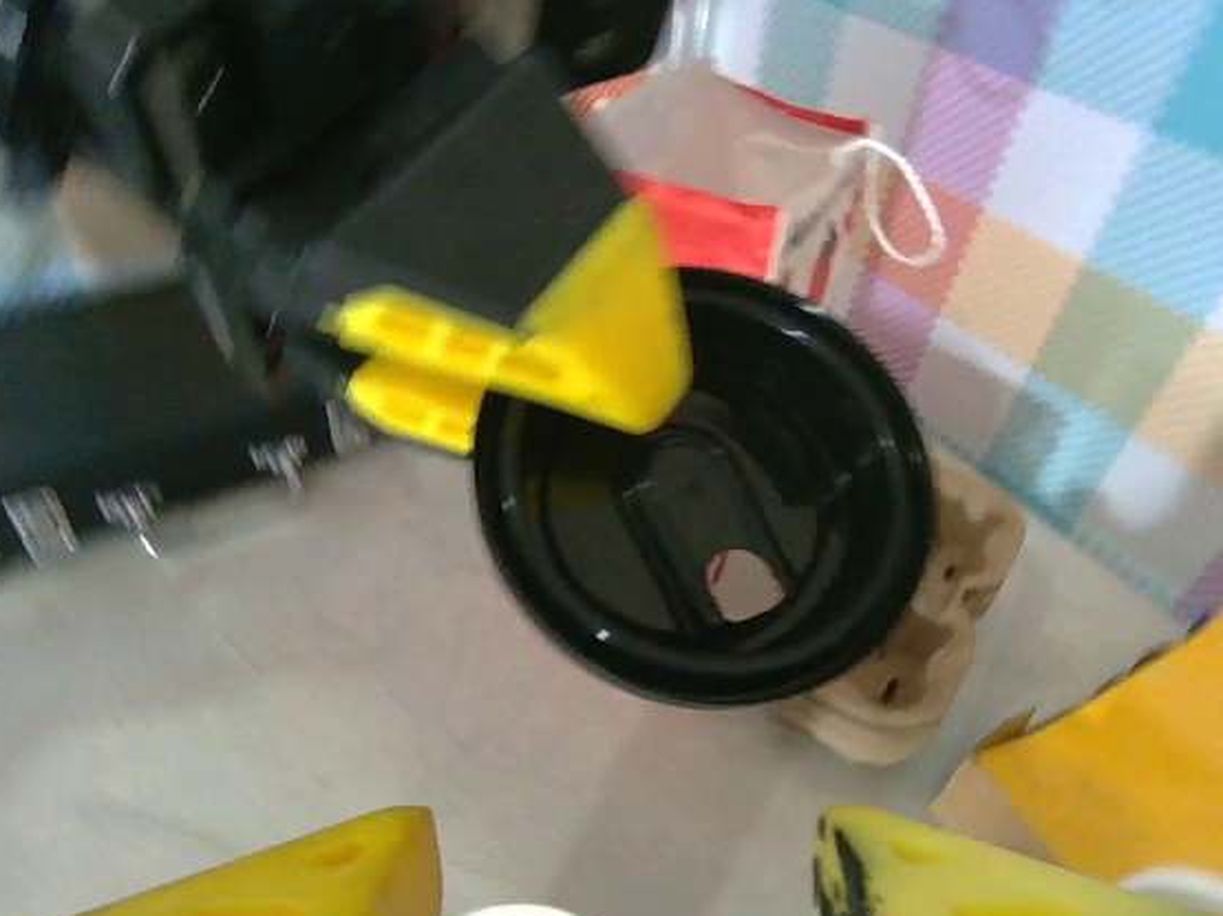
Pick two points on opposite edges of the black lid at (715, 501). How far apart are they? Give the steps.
Real size ≈ 8.4 cm
Endpoints: (535, 618), (895, 387)
Apparent size = √((895 - 535)² + (618 - 387)²) = 428 px
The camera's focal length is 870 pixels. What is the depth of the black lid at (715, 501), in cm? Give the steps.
Distance = focal length × real size / apparent size = 870 × 8.4 / 428 = 17.1 cm
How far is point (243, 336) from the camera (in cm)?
17.2
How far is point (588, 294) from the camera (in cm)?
14.8
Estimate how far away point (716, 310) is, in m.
0.179
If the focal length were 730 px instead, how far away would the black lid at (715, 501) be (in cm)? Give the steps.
Distance = focal length × real size / apparent size = 730 × 8.4 / 428 = 14.3 cm
